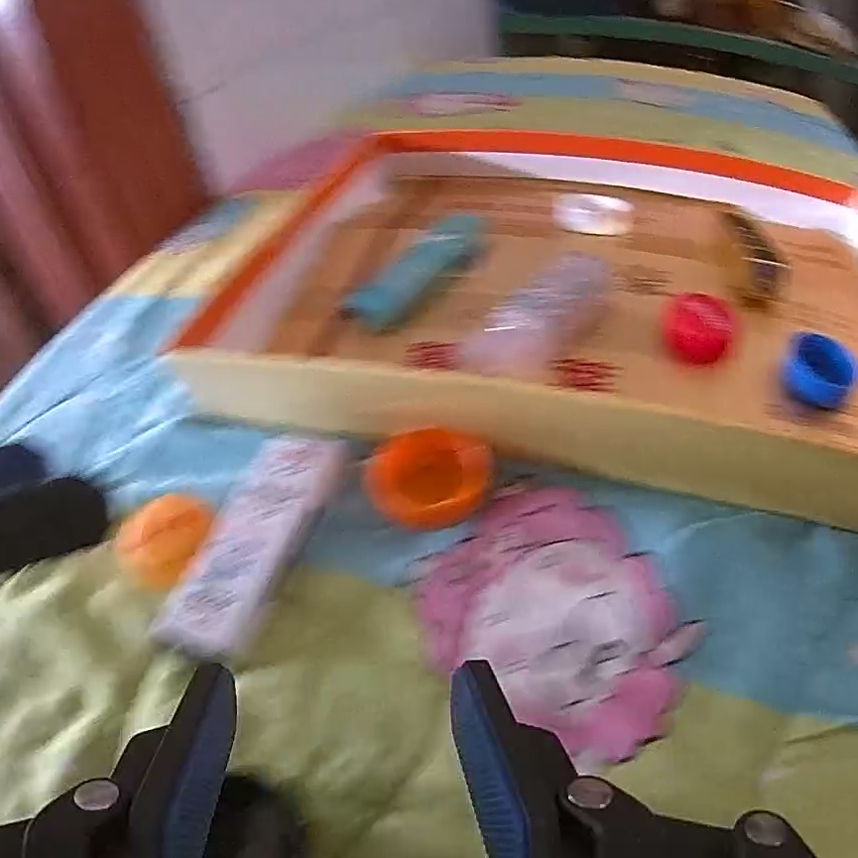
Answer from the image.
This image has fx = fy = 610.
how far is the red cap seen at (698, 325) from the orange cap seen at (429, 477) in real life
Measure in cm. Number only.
11.6
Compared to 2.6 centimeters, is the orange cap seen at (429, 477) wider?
yes
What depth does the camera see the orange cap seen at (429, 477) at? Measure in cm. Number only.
18.2
